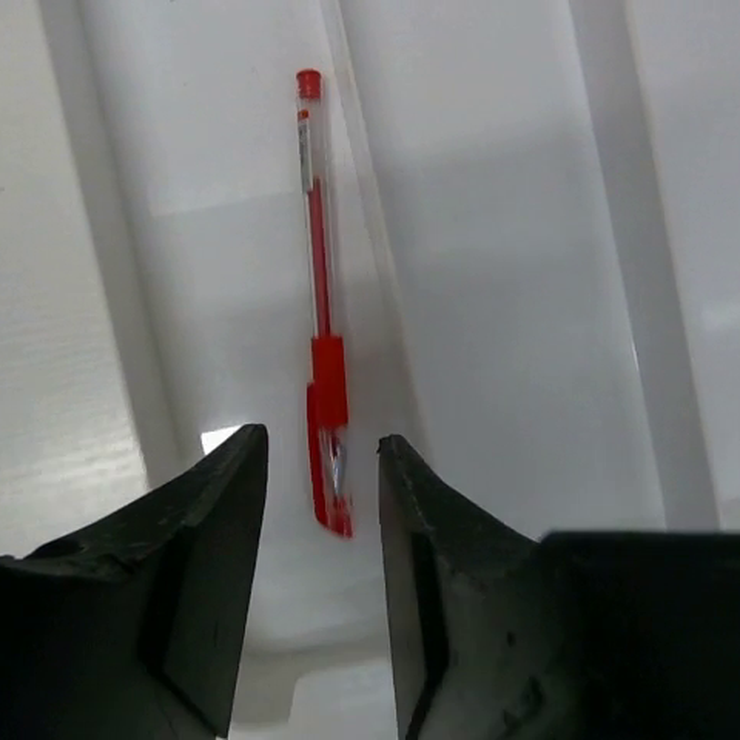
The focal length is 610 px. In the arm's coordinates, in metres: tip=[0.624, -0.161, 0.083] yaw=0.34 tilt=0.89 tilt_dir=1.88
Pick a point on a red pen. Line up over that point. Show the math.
Red pen: pixel (329, 386)
Where the gripper would land: (319, 428)
Gap right in the image ≈ 0.002 m
Gap up in the image ≈ 0.013 m
Image right, in the arm's axes = (cos(yaw), sin(yaw)) = (cos(0.34), sin(0.34)) = (0.943, 0.333)
Image up, in the arm's axes = (-sin(yaw), cos(yaw)) = (-0.333, 0.943)
Move = gap right × image right + gap up × image up = 0.002 × (0.943, 0.333) + 0.013 × (-0.333, 0.943) = (-0.002, 0.013) m
Target = tip + move = (0.624, -0.161) + (-0.002, 0.013) = (0.622, -0.148) m
Distance to move = √((-0.002)² + 0.013²) = 0.013 m
Already lined up (within 0.02 m)? 0.013 < 0.02, so yes
